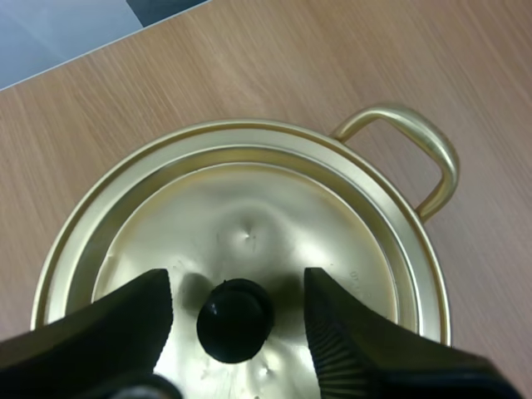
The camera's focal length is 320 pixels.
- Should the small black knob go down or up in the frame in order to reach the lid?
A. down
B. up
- B
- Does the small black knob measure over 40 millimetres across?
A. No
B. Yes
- A
